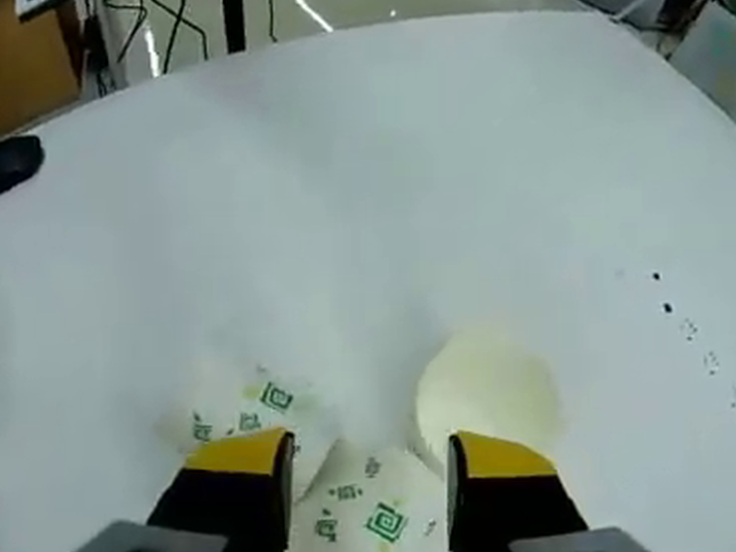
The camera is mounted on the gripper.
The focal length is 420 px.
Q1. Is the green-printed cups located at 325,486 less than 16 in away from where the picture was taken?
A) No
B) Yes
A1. B

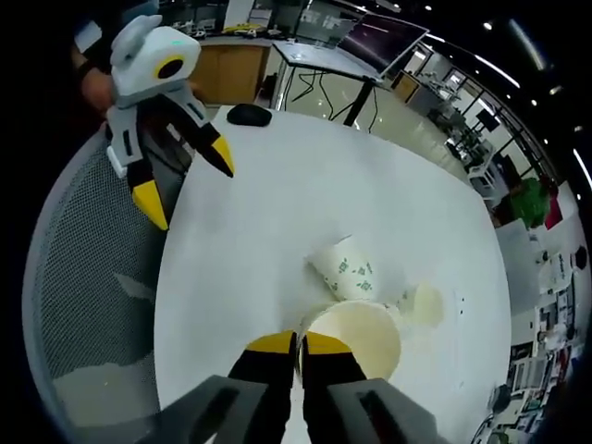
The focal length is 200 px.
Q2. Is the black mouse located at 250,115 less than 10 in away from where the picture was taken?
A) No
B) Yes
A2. A

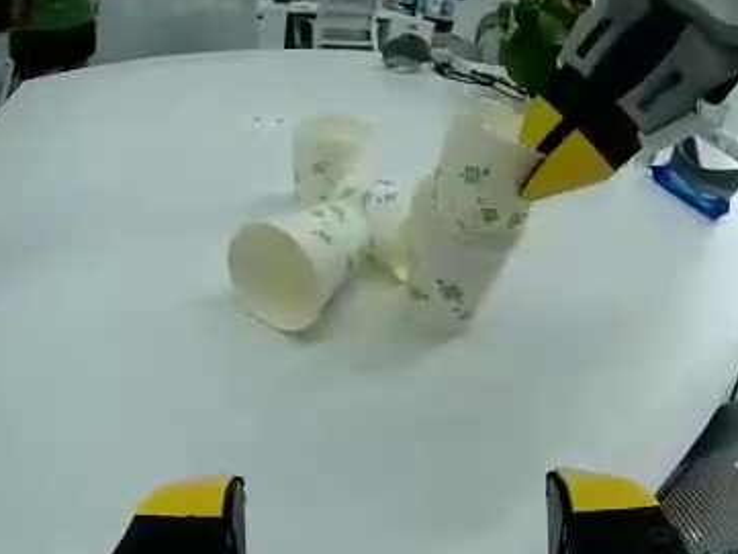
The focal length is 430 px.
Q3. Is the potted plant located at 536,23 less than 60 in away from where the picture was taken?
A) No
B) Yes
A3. B

